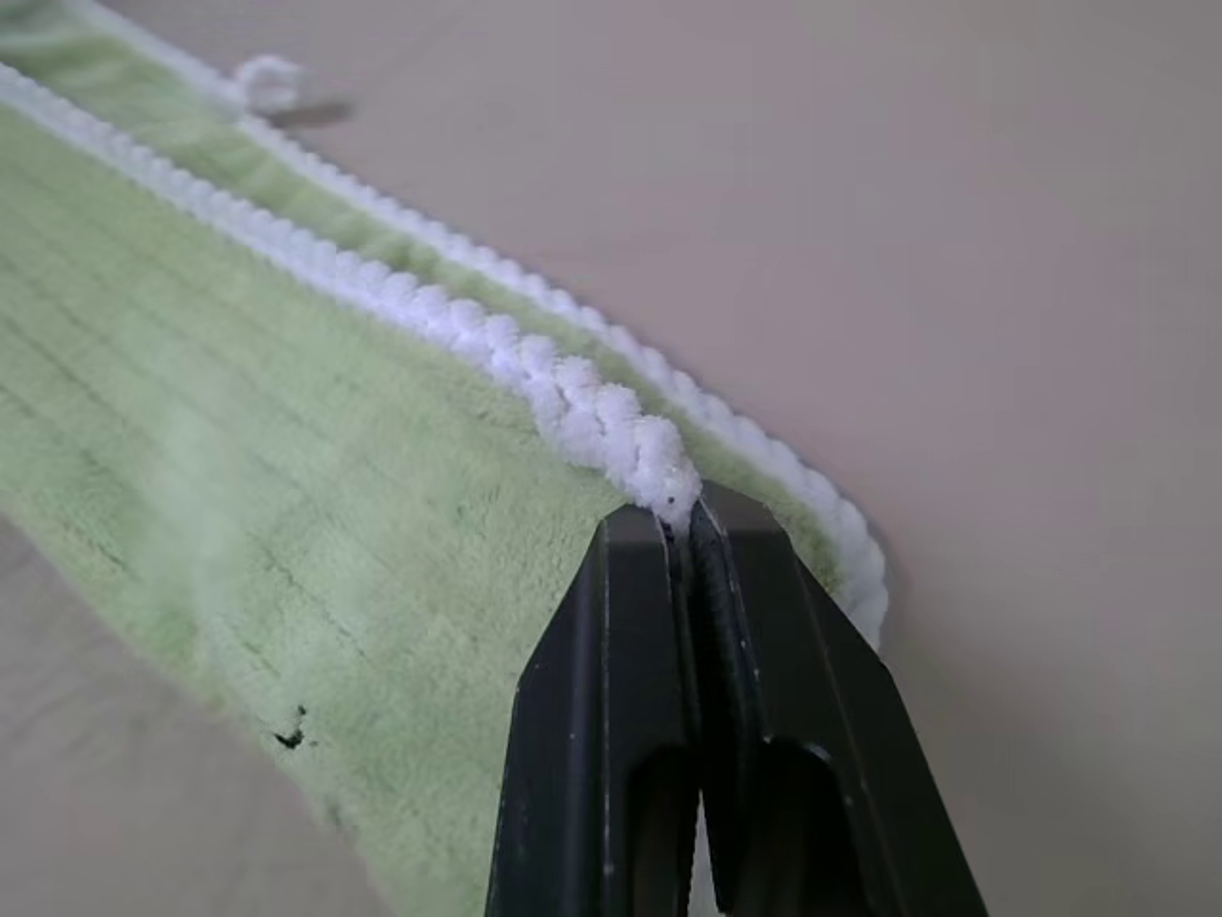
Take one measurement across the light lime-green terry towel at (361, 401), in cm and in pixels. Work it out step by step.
Real size ≈ 9.7 cm
Opposite edges: (128, 639), (502, 259)
Size in the image = √((502 - 128)² + (639 - 259)²) = 533 px
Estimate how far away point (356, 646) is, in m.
0.108
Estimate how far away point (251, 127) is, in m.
0.195
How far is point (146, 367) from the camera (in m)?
0.148
